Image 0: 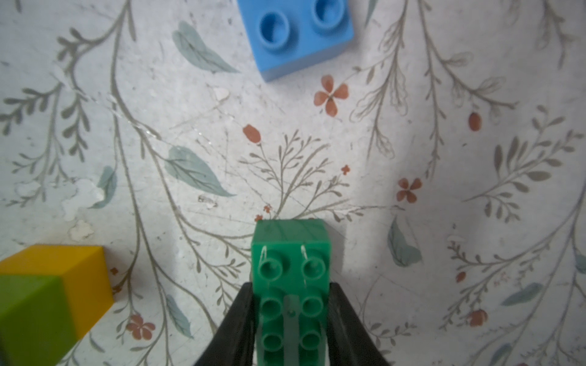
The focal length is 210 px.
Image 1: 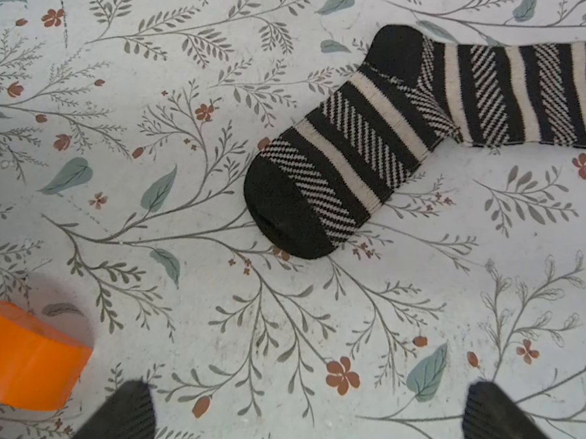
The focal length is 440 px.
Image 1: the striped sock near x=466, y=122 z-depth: 29.4 centimeters
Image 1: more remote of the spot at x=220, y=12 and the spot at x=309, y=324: The spot at x=220, y=12
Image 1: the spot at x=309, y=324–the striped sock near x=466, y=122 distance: 16.4 centimeters
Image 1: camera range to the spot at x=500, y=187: 28.8 centimeters
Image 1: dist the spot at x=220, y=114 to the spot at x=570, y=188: 24.2 centimeters
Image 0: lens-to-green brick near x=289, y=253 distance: 7.9 centimeters
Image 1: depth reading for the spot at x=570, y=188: 28.7 centimeters
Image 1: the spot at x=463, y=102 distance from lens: 29.7 centimeters
